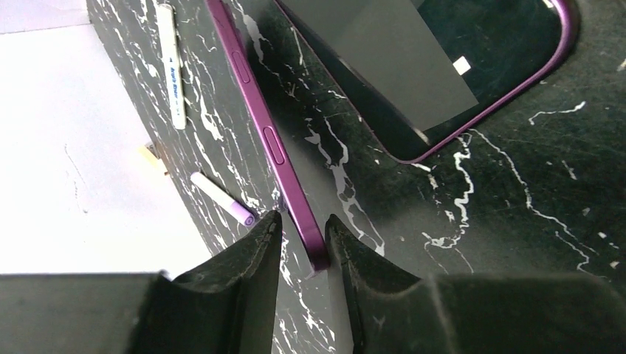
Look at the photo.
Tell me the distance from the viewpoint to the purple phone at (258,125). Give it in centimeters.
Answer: Around 13.7 centimeters.
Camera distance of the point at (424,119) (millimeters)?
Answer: Around 111 millimeters.
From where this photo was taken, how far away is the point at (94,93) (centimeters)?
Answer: Around 53.5 centimeters.
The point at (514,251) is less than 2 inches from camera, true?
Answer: No.
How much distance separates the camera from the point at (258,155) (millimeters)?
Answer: Around 237 millimeters.
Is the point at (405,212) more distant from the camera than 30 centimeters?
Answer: No.
